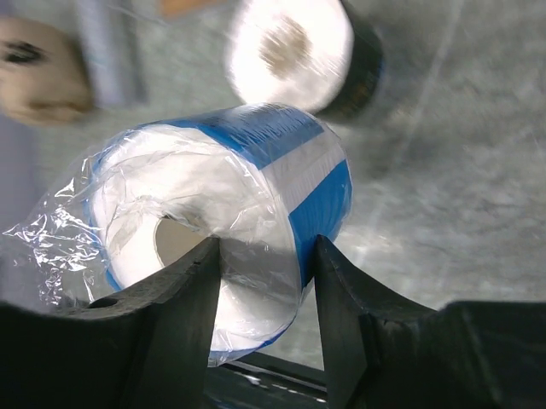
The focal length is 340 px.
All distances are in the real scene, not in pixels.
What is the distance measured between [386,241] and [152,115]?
13.66 inches

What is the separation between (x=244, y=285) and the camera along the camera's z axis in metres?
0.141

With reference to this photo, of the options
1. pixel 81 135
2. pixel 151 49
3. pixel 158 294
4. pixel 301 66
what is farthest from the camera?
pixel 81 135

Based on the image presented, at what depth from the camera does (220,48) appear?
385 mm

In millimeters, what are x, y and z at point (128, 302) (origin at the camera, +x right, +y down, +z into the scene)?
(-34, 23, 76)

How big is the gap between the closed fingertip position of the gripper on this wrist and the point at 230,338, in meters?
0.047

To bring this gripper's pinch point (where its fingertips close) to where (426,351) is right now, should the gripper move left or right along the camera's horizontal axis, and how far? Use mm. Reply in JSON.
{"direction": "right", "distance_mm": 23}

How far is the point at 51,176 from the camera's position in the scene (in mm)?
615

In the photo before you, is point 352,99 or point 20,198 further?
point 20,198

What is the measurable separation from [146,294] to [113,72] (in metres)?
0.434

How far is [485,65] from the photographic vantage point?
265 mm

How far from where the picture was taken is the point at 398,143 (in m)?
0.308

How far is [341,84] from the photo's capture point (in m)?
0.227

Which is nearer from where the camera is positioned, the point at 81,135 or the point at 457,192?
the point at 457,192

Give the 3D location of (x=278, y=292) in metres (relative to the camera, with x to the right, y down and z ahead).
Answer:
(0.000, 0.037, 0.137)

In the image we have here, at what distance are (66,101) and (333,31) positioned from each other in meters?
0.428

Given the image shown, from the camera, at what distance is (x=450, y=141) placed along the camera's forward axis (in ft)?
0.941

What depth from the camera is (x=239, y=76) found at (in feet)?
0.856

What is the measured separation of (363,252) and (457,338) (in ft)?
1.047

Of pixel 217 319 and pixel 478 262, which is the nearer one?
pixel 217 319

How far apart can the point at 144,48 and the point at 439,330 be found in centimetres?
50.4

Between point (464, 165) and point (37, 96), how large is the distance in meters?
0.513

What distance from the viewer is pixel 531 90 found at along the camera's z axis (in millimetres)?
254

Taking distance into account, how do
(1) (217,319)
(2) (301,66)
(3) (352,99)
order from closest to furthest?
(1) (217,319)
(2) (301,66)
(3) (352,99)

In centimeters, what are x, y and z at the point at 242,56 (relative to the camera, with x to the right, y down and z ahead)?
(-2.8, -11.2, 25.6)

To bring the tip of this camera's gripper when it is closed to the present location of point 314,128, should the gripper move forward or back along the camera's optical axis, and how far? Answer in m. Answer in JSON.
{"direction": "forward", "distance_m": 0.036}

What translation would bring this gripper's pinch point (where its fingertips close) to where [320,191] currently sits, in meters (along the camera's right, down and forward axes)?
(0.025, -0.024, 0.009)
